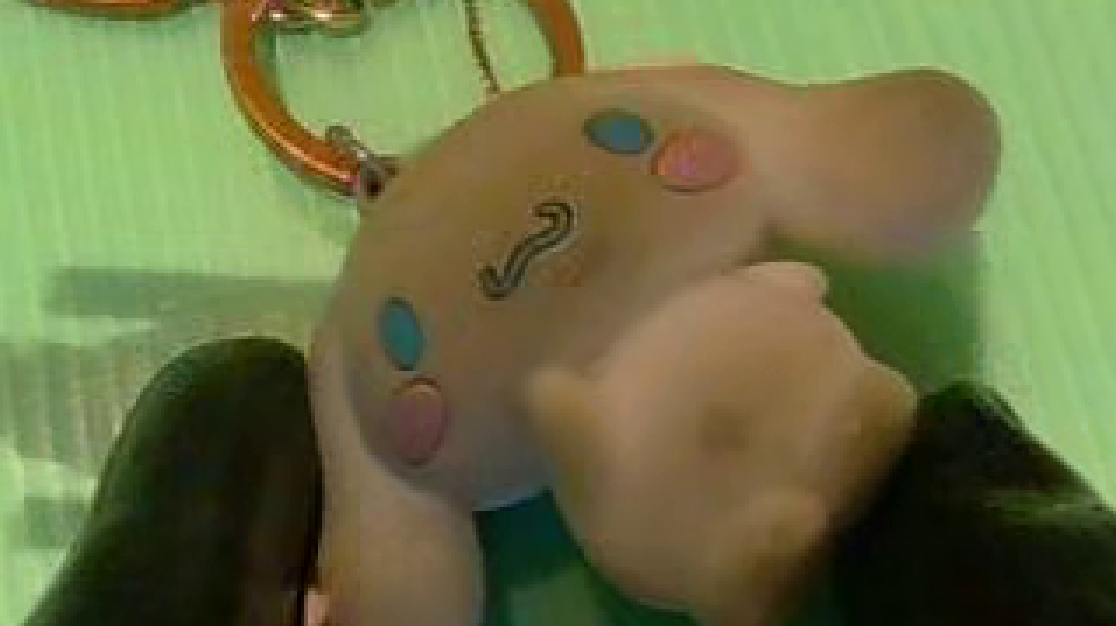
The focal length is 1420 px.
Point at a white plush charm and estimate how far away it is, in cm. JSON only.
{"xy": [568, 309], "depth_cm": 8.7}
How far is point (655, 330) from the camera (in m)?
0.086
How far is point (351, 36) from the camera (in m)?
0.119
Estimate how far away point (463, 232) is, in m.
0.089
